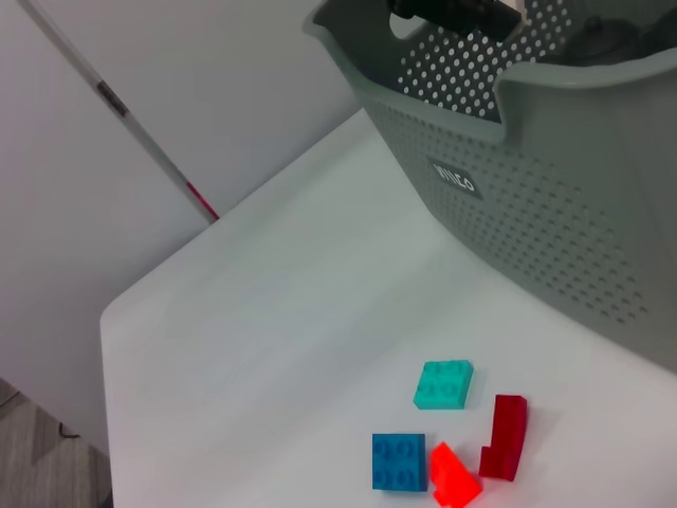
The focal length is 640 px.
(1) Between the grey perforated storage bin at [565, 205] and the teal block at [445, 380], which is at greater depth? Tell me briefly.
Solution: The teal block is further.
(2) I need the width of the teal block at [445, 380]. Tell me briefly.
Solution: About 3.3 cm.
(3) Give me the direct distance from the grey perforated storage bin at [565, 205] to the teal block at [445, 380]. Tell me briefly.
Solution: It's about 15.5 cm.
